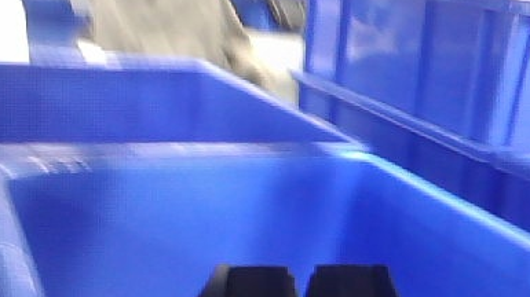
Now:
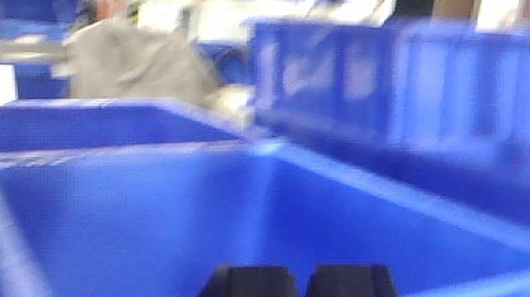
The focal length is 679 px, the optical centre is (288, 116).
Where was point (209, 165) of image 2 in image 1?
[281, 176]
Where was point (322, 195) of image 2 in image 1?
[438, 236]
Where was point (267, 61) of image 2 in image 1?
[327, 24]
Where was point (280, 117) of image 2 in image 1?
[339, 94]
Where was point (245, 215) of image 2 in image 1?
[318, 235]
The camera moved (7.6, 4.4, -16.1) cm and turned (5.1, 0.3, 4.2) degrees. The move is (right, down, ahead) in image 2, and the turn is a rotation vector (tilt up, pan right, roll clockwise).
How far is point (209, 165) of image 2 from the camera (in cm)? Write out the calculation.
Match in image 1: (281, 176)
Lens distortion: small
Corrected for the turn = (281, 176) rotated by (-5.1, -0.3, -4.2) degrees = (284, 238)
Disparity in x = 284 - 209 = 75 px
Pixels from centre = 284 - 288 = -4 px
Depth = (focal length × move right - pixels from centre × move ahead) / disparity = (679 × 7.6 - (-4) × (-16.1)) / 75 = (5160.4 - 64.4) / 75 = 5096 / 75 = 67.9 cm
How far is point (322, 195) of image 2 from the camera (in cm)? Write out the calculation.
Match in image 1: (438, 236)
Lens distortion: small
Corrected for the turn = (438, 236) rotated by (-5.1, -0.3, -4.2) degrees = (448, 288)
Disparity in x = 448 - 322 = 126 px
Pixels from centre = 448 - 288 = 160 px
Depth = (focal length × move right - pixels from centre × move ahead) / disparity = (679 × 7.6 - 160 × (-16.1)) / 126 = (5160.4 - (-2576)) / 126 = 7736.4 / 126 = 61.4 cm
